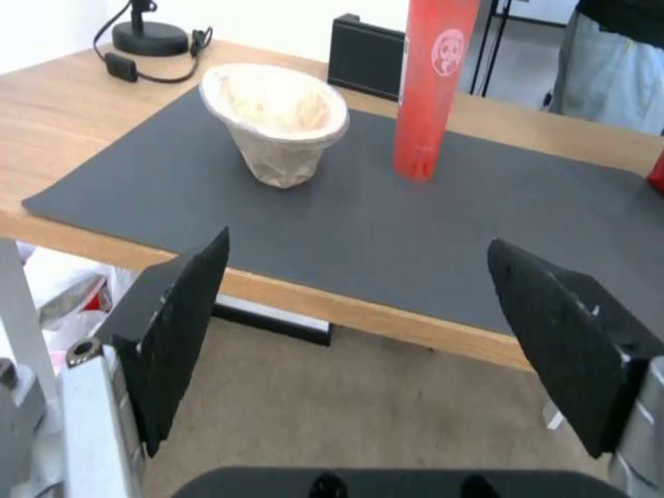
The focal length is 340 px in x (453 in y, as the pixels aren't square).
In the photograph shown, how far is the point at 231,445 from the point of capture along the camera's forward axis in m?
0.977

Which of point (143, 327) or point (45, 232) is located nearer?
point (143, 327)

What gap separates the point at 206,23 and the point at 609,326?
0.980m

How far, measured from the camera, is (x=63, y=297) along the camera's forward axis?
79.0 centimetres

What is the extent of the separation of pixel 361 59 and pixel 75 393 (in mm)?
669

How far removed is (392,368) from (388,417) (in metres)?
0.165

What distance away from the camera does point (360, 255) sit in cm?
32.2

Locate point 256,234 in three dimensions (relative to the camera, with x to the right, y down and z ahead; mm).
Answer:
(-70, -9, 322)

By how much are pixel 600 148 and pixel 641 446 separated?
755mm

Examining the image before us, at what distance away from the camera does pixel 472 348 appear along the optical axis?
0.279 m

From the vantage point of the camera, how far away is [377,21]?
70.8 cm

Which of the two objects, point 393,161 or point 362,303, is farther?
point 393,161

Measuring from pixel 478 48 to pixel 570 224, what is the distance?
2621 millimetres

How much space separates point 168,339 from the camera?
89 mm

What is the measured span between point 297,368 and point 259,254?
0.942 m

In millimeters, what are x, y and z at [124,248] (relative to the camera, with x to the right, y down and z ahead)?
(-178, 1, 291)

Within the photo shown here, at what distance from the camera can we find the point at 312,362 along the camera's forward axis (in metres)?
1.217

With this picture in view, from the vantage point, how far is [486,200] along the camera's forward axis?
43.3 cm

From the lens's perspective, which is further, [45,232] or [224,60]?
[224,60]

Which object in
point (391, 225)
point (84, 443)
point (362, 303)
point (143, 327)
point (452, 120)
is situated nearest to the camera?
point (84, 443)

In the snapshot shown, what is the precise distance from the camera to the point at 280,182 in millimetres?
365

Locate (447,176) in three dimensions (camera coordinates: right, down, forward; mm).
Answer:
(162, -74, 468)

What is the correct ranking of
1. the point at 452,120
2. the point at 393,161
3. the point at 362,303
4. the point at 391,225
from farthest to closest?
the point at 452,120, the point at 393,161, the point at 391,225, the point at 362,303
